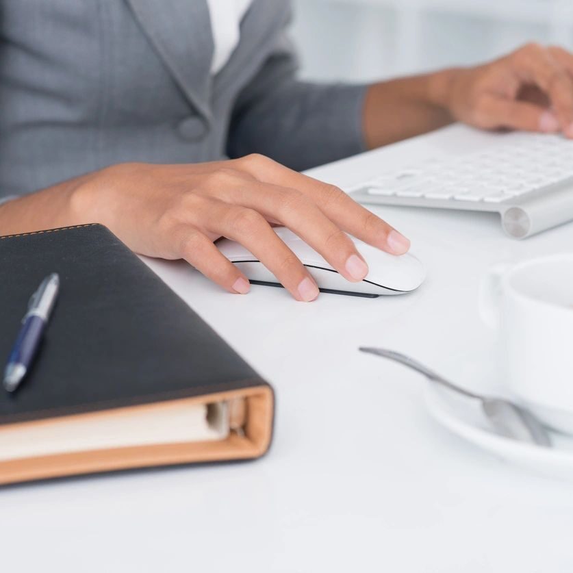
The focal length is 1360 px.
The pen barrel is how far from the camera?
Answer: 549 millimeters
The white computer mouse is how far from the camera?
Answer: 701 millimeters
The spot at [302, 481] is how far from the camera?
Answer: 540 millimeters
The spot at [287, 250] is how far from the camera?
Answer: 694 millimeters
